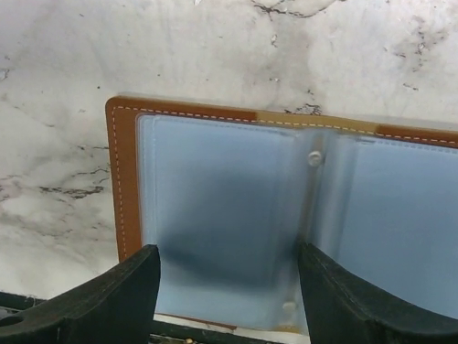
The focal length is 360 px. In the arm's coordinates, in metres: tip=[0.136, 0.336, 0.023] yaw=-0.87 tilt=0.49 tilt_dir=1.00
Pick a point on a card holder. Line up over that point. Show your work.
Card holder: pixel (233, 192)
Spot straight below the gripper: (229, 251)
Gap right in the picture ≈ 0.003 m
Gap up in the picture ≈ 0.026 m
Picture right, in the arm's axes = (cos(yaw), sin(yaw)) = (cos(-0.87), sin(-0.87)) = (0.645, -0.764)
Picture up, in the arm's axes = (-sin(yaw), cos(yaw)) = (0.764, 0.645)
Move = gap right · picture right + gap up · picture up = 0.003 · (0.645, -0.764) + 0.026 · (0.764, 0.645) = (0.022, 0.014) m
Goal = tip + move = (0.136, 0.336) + (0.022, 0.014) = (0.158, 0.350) m
Length of the move = √(0.022² + 0.014²) = 0.026 m
Lined up to begin with (within 0.02 m)? 0.026 ≥ 0.02, so no
